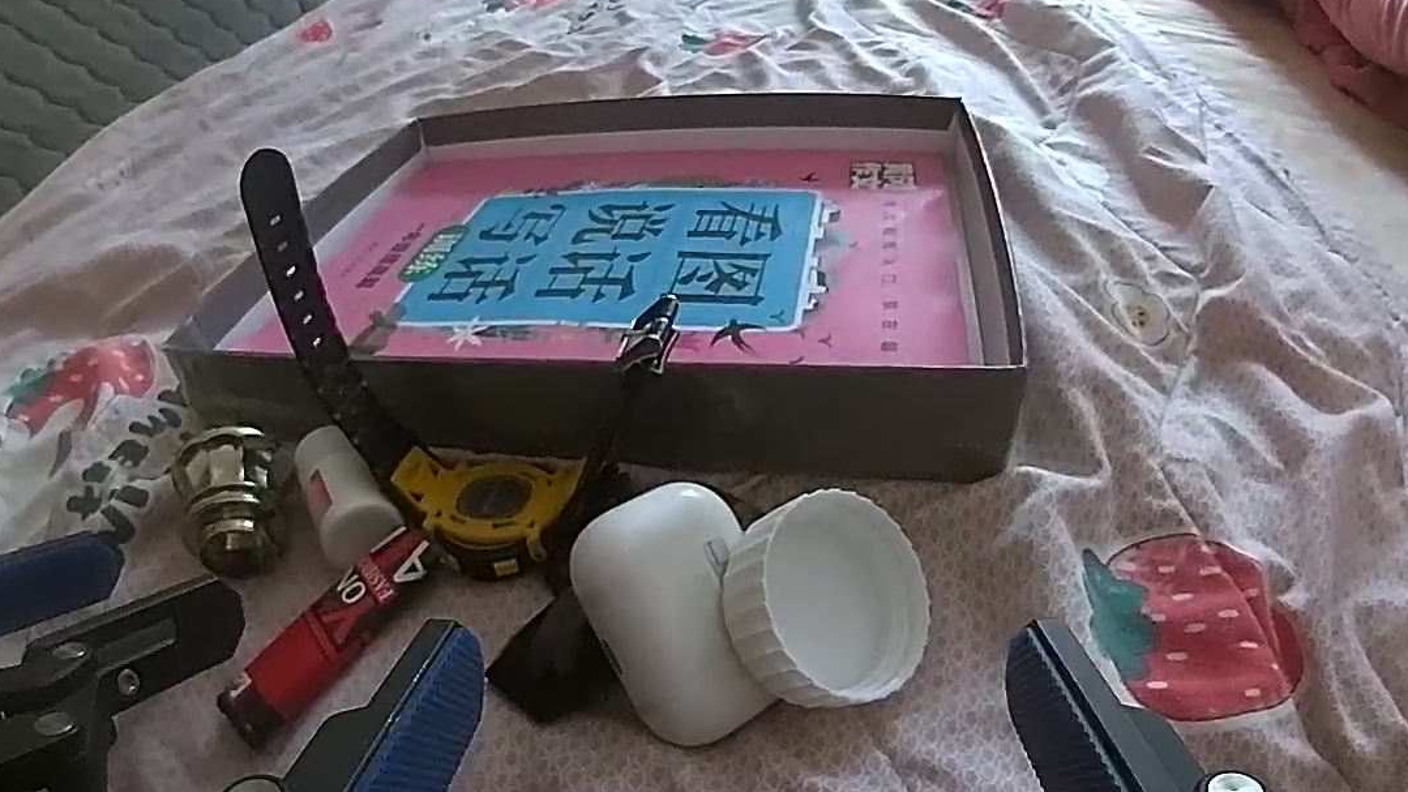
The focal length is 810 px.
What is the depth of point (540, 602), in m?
0.213
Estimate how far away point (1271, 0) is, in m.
0.713
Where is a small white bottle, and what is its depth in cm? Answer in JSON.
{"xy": [345, 484], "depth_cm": 21.8}
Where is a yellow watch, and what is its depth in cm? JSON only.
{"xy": [486, 501], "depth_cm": 23.0}
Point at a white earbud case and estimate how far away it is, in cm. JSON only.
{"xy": [668, 606], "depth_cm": 17.5}
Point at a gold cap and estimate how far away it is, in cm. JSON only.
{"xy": [231, 508], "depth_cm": 20.5}
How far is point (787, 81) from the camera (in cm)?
48.8
